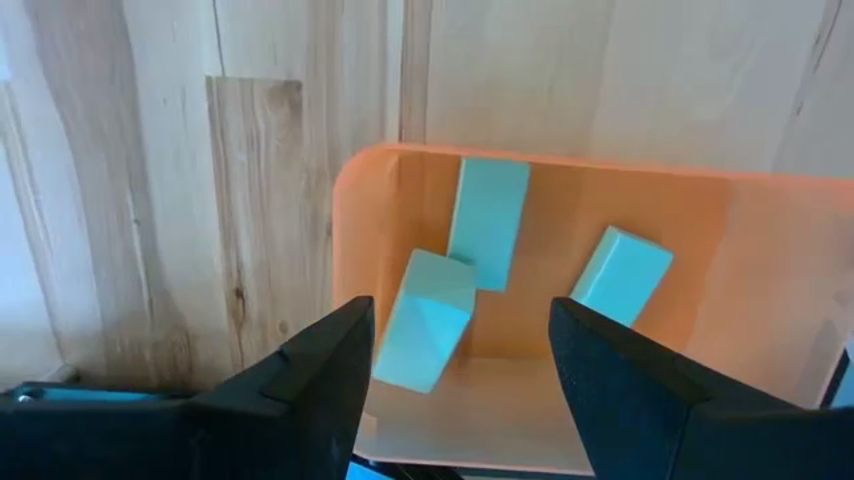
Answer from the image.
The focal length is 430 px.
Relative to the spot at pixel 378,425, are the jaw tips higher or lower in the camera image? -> higher
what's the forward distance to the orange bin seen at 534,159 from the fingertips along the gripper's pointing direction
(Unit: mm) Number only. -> 107
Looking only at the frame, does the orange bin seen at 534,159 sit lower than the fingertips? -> no
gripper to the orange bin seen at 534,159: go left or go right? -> right
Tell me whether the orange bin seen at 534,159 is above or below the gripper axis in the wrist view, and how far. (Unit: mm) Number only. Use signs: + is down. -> -24
